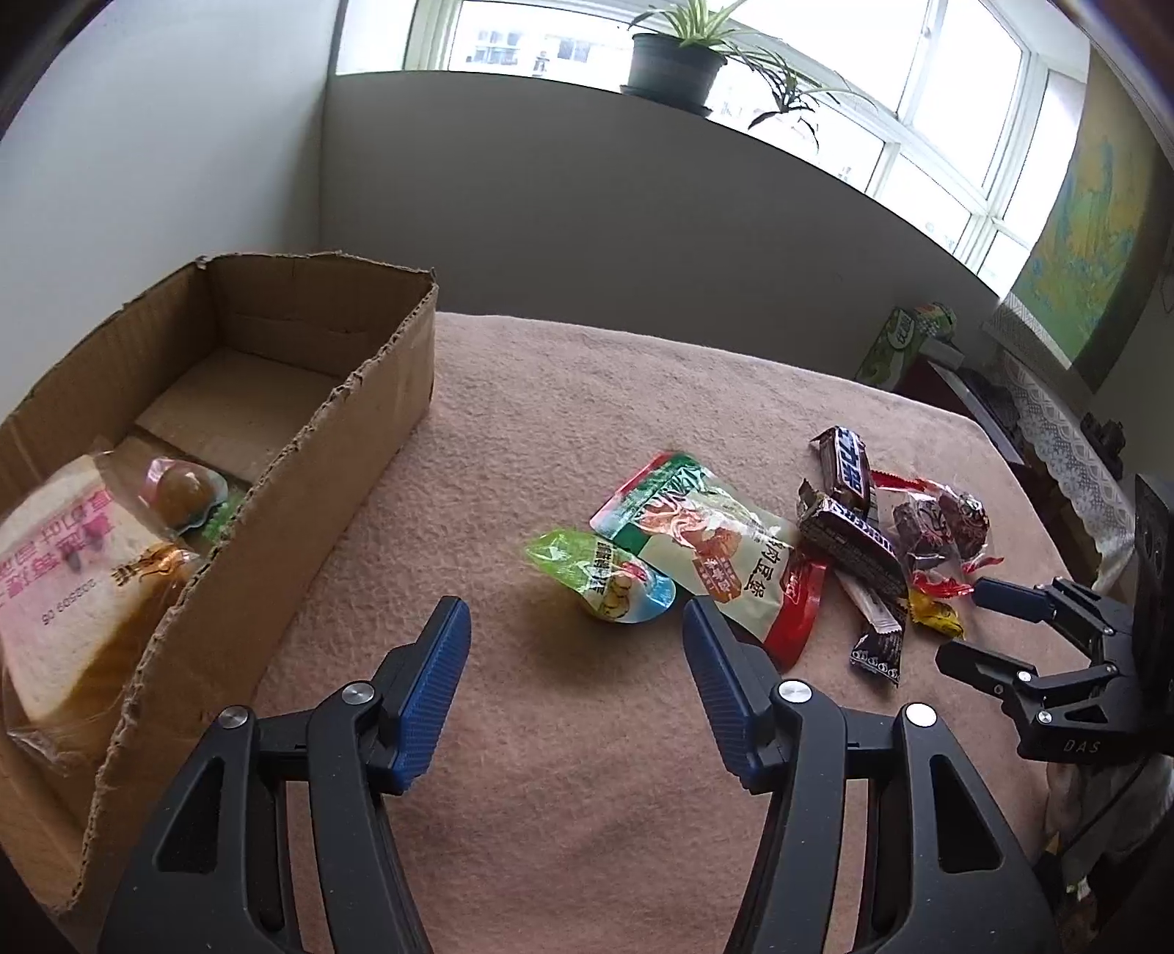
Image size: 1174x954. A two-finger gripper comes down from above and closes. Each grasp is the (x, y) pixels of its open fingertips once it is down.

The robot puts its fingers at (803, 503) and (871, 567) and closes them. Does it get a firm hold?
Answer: No

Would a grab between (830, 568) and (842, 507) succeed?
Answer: Yes

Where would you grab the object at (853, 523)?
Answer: [[845, 580], [853, 509]]

